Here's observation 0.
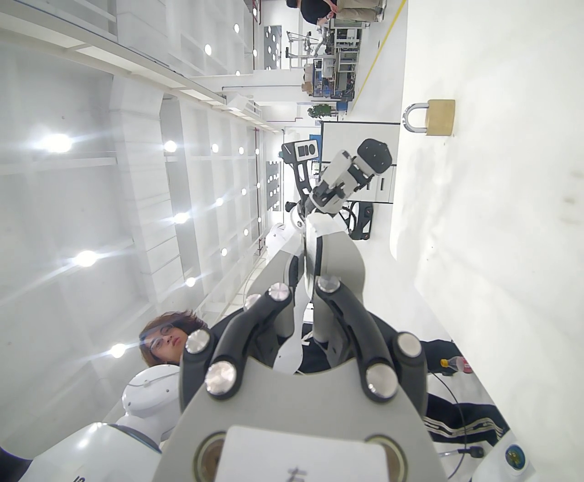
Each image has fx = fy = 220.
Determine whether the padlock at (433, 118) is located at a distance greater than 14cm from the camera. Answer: Yes.
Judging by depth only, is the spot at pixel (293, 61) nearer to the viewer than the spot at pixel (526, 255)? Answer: No.
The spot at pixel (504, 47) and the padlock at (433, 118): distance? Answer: 10.0cm.
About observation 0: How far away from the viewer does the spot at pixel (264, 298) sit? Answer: 8.4cm.
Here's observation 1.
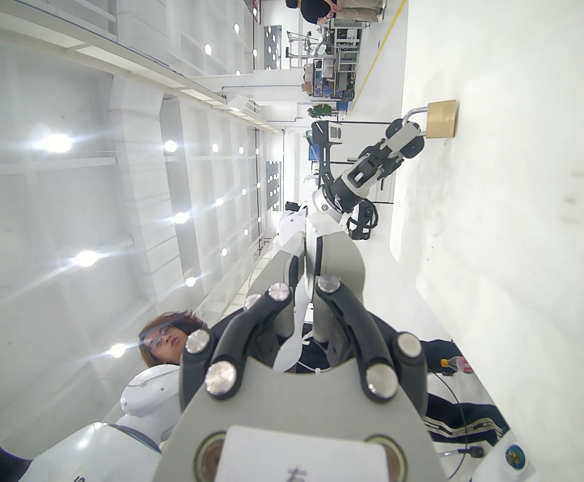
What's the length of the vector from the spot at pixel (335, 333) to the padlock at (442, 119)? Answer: 31.4cm.
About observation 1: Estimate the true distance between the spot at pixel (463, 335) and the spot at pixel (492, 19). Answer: 33.7cm.
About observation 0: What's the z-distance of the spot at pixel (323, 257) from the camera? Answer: 10.0cm.
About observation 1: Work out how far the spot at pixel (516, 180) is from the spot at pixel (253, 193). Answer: 576.1cm.
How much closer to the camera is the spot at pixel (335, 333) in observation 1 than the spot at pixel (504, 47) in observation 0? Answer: 9.1cm.
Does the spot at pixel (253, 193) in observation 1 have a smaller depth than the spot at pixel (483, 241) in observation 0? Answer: No.
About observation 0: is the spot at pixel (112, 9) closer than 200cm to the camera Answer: No.
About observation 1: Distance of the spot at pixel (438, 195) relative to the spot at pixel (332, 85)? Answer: 515.0cm.
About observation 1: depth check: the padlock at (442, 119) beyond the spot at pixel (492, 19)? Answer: Yes.
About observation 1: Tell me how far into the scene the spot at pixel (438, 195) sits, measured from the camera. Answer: 31.1cm.
